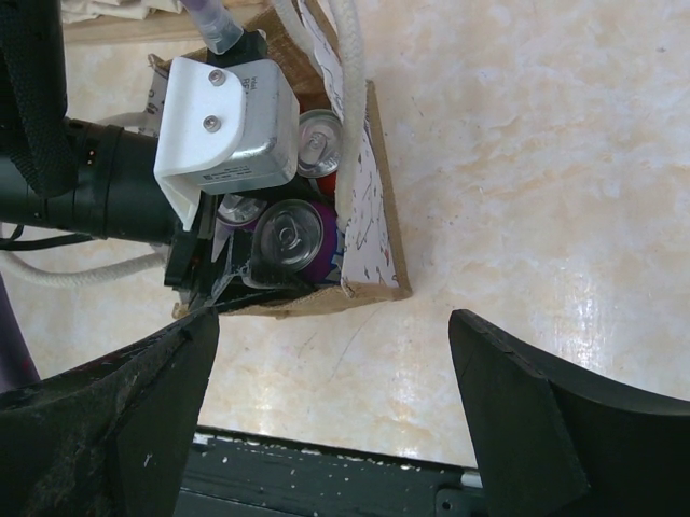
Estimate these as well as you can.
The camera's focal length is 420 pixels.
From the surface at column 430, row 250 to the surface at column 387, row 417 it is 16 cm.
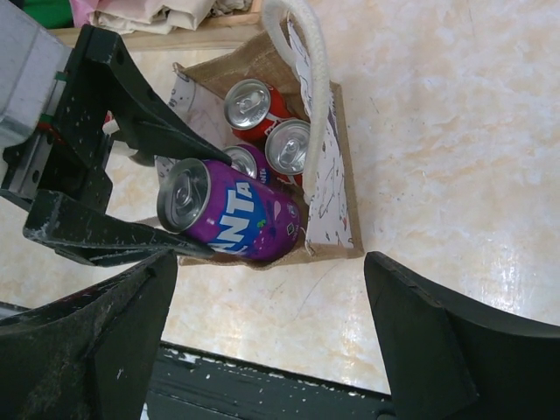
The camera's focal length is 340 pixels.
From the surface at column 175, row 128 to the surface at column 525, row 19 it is 39 cm.
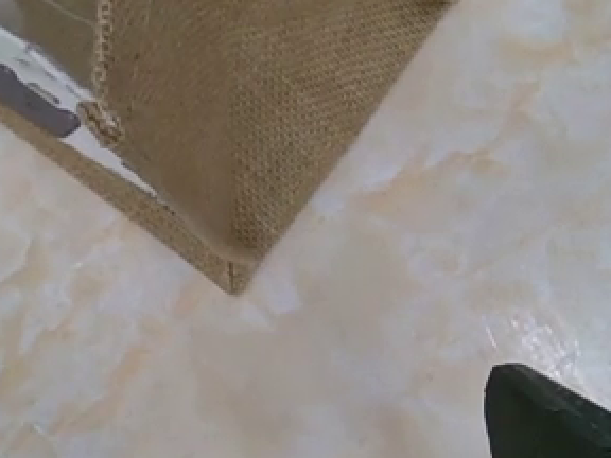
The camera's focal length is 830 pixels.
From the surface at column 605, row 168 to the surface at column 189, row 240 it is 15 cm.
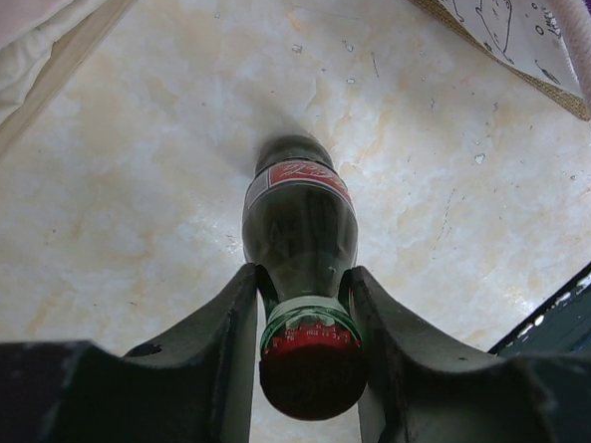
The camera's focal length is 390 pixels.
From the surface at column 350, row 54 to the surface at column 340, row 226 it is 19 cm.
